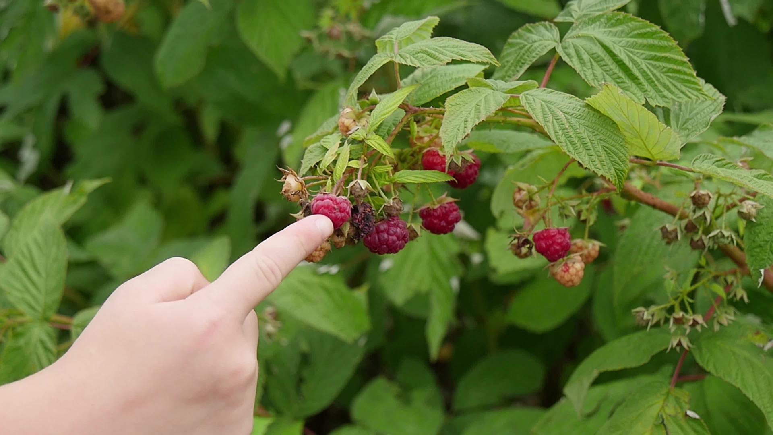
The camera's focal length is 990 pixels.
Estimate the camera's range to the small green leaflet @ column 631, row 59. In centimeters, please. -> Estimated at 43.6 cm.
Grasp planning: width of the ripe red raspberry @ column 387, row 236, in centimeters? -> That'd be about 1.8 cm.
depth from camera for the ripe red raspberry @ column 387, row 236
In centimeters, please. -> It's roughly 39.2 cm from the lens.
